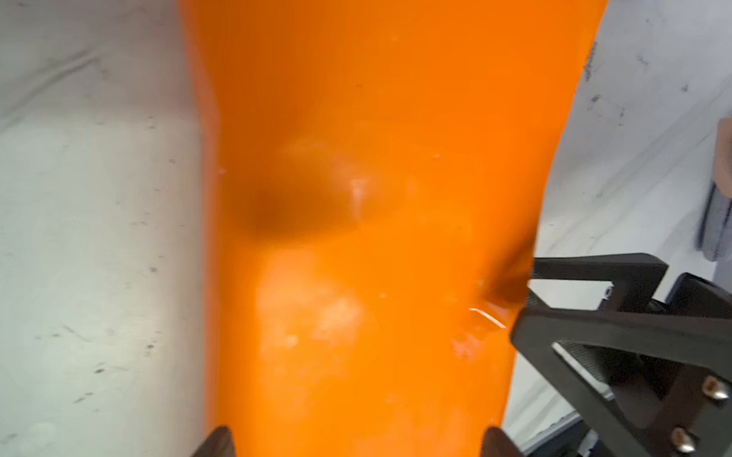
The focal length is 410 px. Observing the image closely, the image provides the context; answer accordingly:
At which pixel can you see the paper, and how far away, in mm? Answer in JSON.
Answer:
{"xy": [358, 114], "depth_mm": 128}

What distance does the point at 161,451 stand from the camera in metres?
0.203

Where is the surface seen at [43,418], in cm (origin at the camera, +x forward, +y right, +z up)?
(17.1, -13.5, -7.5)

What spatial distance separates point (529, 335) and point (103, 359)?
0.584ft

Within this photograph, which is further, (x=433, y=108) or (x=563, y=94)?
(x=563, y=94)

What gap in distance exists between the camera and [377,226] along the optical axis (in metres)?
0.144

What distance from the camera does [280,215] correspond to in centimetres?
13.2

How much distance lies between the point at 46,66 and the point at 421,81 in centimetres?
13.0

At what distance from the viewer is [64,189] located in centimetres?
15.3

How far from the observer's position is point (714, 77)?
1.301ft

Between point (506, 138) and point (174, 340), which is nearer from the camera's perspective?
point (506, 138)

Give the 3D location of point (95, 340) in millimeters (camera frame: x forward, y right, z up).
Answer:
(173, -115, -44)

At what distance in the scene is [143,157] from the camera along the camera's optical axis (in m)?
0.163

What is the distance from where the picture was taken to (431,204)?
0.149 m

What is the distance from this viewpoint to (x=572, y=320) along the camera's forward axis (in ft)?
0.507

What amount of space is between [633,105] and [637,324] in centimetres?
25.6

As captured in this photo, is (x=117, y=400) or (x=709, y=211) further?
(x=709, y=211)

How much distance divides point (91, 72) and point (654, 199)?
1.493 ft
